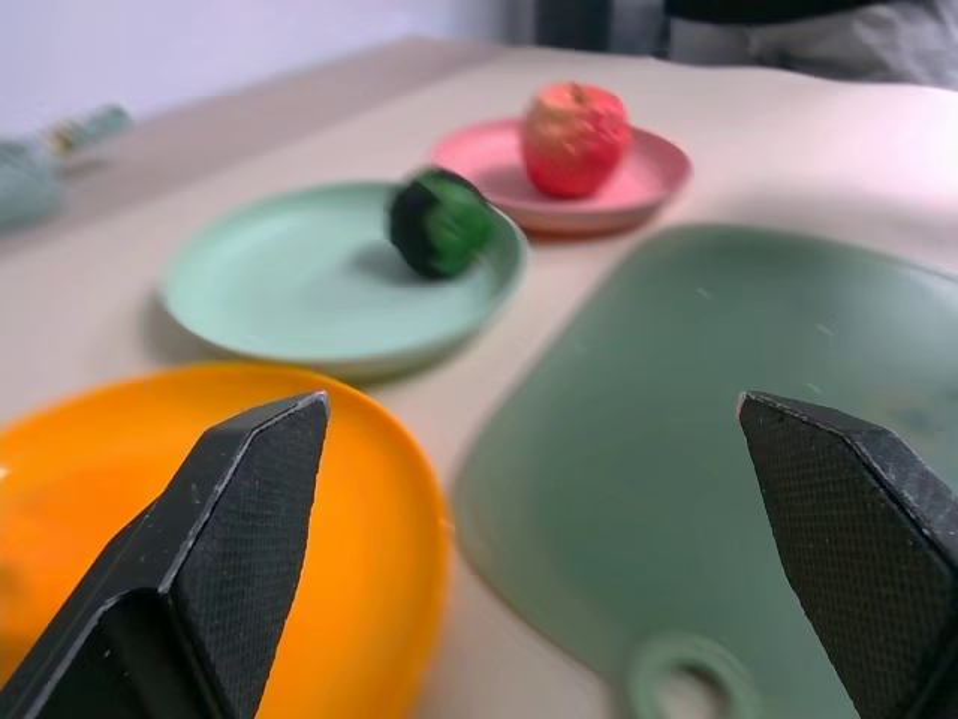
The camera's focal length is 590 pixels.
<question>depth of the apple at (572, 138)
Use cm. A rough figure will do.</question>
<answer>38 centimetres</answer>
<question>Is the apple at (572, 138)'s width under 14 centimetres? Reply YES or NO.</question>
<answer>YES</answer>
